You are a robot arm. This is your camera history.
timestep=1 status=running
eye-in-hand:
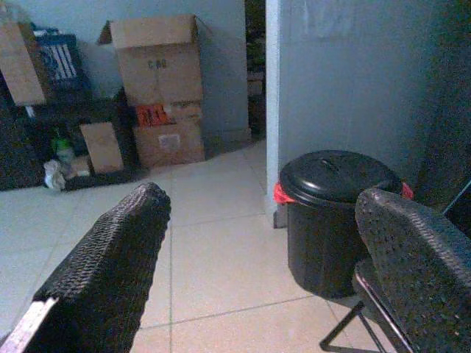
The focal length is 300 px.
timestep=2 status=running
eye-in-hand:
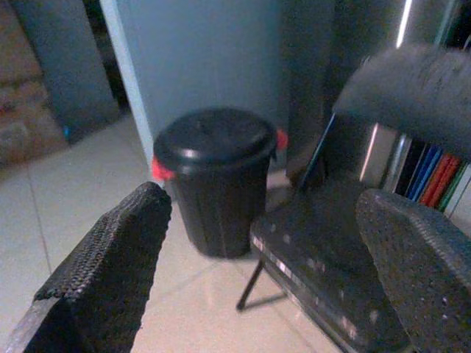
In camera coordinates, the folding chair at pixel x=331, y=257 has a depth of 607 mm.
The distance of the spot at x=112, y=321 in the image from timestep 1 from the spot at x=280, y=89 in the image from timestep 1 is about 1116 mm.
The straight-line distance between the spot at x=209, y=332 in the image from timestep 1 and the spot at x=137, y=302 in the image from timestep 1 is 1002 mm.
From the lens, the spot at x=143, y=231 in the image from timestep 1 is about 78 mm away.
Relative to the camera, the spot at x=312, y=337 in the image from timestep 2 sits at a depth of 836 mm.
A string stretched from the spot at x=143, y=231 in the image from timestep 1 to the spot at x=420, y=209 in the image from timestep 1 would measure 72 mm.
